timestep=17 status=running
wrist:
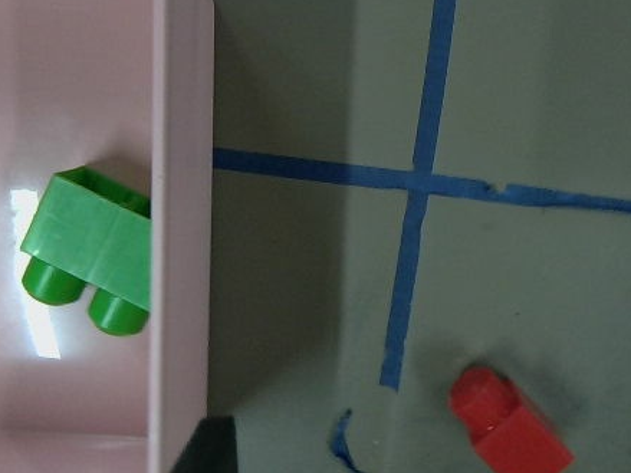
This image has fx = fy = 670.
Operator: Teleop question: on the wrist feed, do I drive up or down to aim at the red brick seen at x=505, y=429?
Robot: down
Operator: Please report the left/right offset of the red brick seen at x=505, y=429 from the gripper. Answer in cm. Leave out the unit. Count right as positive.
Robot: 4.1
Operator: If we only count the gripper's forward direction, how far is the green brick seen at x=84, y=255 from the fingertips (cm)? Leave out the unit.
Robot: 12.5
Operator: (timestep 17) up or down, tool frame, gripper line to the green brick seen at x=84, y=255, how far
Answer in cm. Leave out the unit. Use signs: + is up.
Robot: 1.6
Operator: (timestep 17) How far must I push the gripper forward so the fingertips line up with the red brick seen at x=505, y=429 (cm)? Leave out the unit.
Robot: 13.6
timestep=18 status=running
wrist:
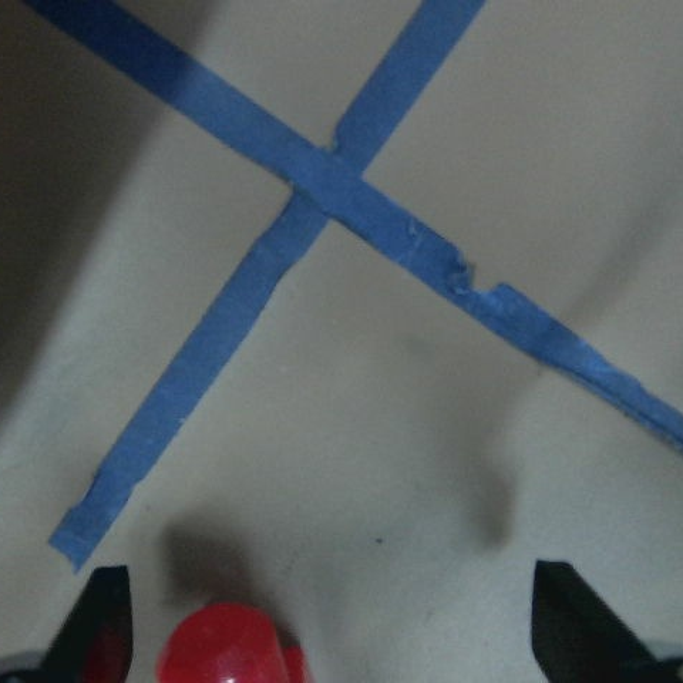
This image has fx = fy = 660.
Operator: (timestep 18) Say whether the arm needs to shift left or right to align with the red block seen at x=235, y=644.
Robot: left
